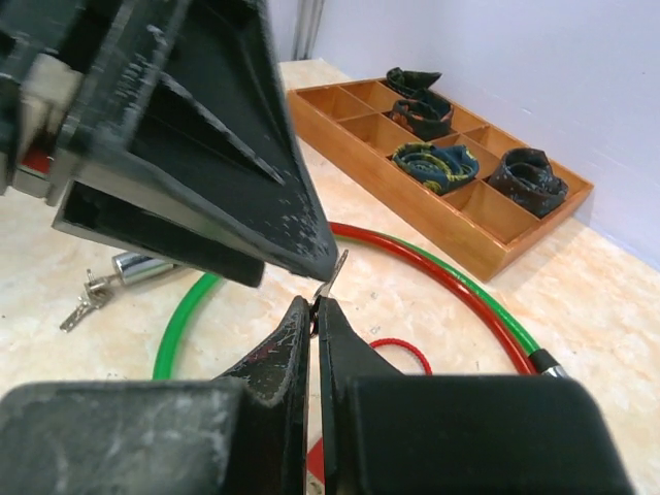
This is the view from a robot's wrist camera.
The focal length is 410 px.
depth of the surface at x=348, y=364 3 in
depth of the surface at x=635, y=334 16 in
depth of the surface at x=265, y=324 13 in
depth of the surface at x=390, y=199 18 in
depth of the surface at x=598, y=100 20 in
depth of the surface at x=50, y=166 3 in
